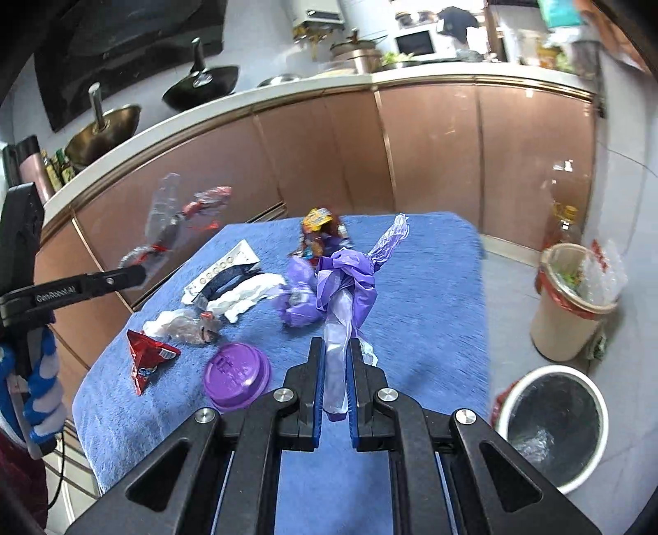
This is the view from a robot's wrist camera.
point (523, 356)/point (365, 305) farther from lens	Point (523, 356)
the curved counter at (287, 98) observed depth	0.640 m
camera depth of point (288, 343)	0.275 m
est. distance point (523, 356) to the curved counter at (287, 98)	1.082 m
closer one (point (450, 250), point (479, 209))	Point (450, 250)
